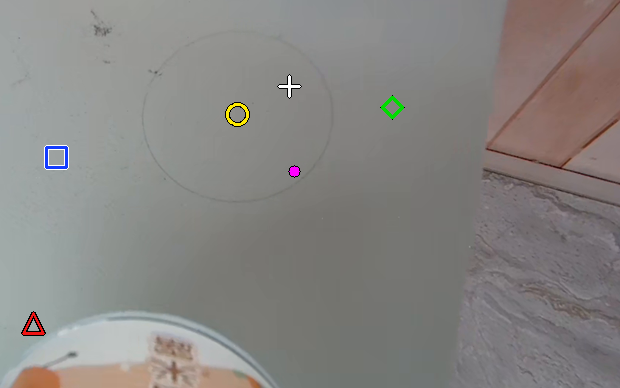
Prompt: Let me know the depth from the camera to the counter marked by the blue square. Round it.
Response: 0.15 meters

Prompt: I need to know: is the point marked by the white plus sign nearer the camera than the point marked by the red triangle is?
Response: no

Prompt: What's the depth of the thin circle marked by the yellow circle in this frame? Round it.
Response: 0.16 meters

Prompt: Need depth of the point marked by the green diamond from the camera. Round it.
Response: 0.17 meters

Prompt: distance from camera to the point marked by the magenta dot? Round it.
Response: 0.16 meters

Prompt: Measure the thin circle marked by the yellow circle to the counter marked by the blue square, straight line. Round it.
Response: 0.06 meters

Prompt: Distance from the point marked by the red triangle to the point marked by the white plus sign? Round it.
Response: 0.11 meters

